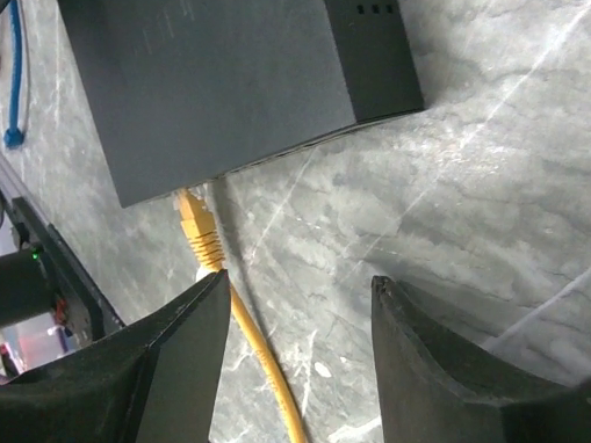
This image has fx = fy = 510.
<question>Tell me which of the point at 344,216 and the point at 380,329 is more distant from the lens. Return JSON.</question>
<answer>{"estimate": "point at 344,216"}</answer>
<question>Estimate how far from the lens the point at 541,249 is. (in inches) Return JSON.</question>
<answer>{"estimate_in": 4.3}</answer>
<question>the point at 463,196 further than 10 inches from cam
Return JSON.</question>
<answer>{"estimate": false}</answer>
